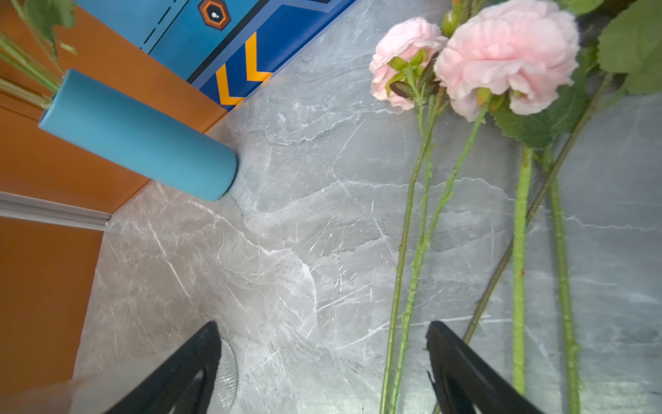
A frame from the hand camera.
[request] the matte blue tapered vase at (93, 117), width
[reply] Around 3 in.
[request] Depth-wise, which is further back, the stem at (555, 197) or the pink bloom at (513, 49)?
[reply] The stem.
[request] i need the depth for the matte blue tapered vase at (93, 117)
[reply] Around 10 in.
